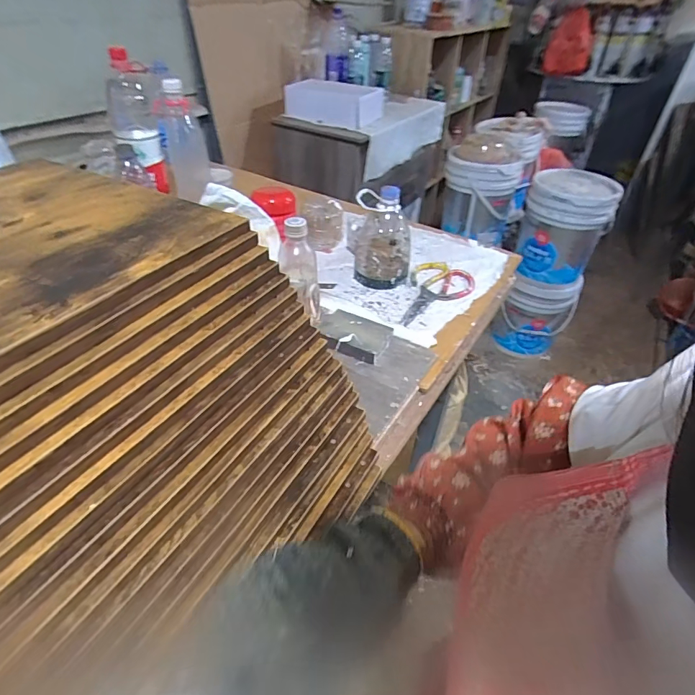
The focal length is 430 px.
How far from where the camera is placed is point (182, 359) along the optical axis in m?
0.339

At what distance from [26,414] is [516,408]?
38.1cm

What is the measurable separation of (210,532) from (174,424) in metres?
0.088

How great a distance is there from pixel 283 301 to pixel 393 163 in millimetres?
1409

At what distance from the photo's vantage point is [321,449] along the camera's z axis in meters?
0.430

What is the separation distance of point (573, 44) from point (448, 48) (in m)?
0.752

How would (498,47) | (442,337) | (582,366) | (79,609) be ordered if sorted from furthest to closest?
(498,47) → (582,366) → (442,337) → (79,609)

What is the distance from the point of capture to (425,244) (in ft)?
3.034

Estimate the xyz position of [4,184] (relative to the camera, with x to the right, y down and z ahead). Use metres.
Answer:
(-0.366, -0.174, 0.458)

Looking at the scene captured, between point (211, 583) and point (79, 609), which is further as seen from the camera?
point (211, 583)

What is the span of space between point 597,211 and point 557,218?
124 mm

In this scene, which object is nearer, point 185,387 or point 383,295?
point 185,387

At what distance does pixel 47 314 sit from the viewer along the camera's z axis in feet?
0.935

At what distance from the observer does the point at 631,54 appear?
2130mm

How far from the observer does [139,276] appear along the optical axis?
325mm

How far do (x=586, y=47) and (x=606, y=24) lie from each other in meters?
0.106

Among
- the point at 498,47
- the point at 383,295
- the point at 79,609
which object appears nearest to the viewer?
the point at 79,609

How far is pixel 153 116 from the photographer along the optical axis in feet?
2.844

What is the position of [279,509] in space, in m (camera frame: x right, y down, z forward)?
(-0.060, 0.144, 0.380)

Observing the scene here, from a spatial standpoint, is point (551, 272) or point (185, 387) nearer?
point (185, 387)

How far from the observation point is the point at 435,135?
181.3cm

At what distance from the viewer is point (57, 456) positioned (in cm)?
27.0

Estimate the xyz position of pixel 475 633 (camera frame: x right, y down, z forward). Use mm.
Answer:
(70, 155, 233)
